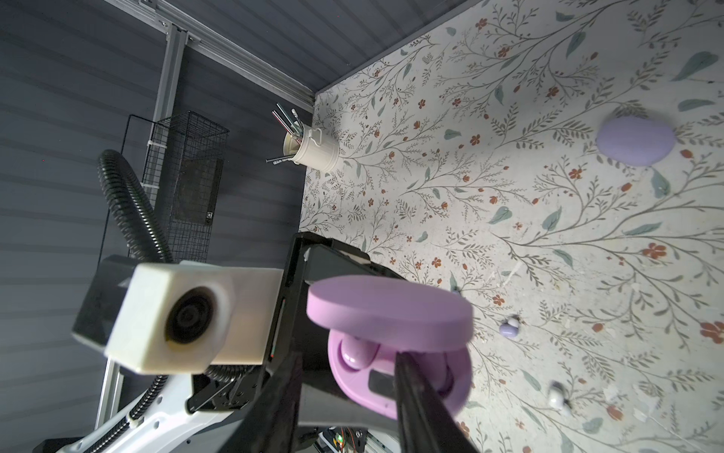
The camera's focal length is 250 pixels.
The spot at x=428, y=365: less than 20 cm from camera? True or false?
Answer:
True.
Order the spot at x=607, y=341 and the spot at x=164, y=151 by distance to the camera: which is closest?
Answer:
The spot at x=607, y=341.
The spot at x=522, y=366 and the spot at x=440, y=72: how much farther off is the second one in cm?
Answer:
15.2 cm.
